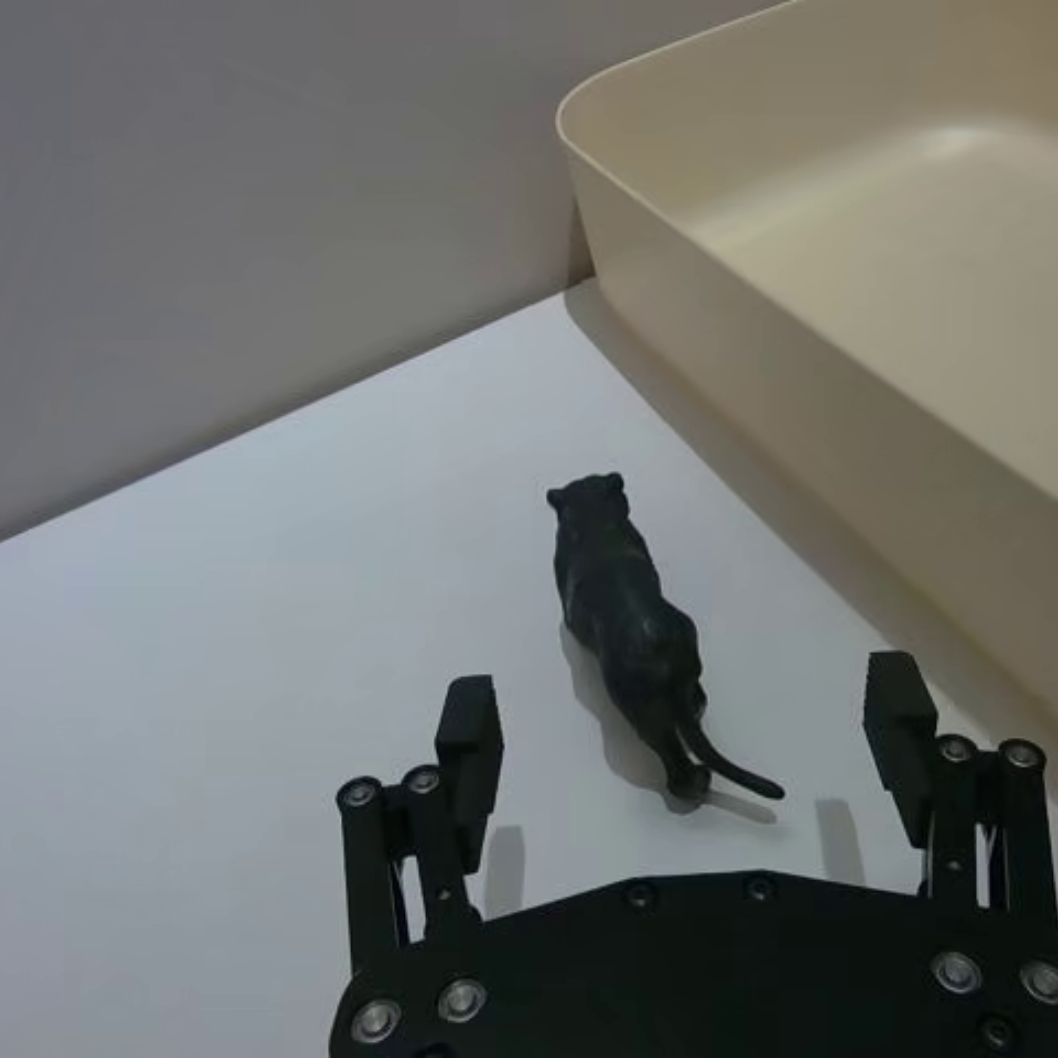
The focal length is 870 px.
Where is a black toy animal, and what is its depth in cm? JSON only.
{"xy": [620, 616], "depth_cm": 22.3}
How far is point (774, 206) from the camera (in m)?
0.370
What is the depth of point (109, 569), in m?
0.277
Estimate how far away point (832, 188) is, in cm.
38.0
